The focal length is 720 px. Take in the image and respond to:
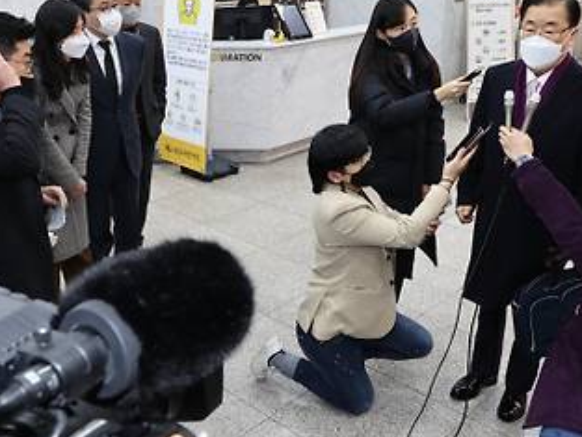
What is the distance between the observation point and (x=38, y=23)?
289 centimetres

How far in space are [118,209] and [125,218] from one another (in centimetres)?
6

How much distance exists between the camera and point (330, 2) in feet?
26.8

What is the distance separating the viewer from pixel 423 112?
2.99 metres

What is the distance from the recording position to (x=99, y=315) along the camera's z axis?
709 millimetres

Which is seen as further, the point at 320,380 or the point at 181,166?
the point at 181,166

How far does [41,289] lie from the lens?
2.34 meters

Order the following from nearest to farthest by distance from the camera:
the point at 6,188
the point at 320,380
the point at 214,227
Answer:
1. the point at 6,188
2. the point at 320,380
3. the point at 214,227

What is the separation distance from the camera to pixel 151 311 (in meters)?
0.75

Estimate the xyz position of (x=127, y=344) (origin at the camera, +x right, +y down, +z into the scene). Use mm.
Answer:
(-164, 127, 702)

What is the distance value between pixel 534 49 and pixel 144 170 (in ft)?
6.51

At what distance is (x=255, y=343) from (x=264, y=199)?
6.23 ft

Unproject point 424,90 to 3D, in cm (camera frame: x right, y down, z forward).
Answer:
(54, -53, 316)

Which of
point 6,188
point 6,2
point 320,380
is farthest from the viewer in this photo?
point 6,2

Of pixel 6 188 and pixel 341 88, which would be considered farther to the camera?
pixel 341 88

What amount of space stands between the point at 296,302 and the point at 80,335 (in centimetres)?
285

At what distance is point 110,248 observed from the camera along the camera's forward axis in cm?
365

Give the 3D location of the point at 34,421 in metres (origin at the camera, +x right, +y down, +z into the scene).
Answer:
(-0.24, 0.19, 0.63)

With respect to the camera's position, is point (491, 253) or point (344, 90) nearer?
point (491, 253)

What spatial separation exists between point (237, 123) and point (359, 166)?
335 centimetres

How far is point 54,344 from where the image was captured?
66 cm

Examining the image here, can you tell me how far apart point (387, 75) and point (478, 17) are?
4.60m

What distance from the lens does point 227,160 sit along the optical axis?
18.3ft
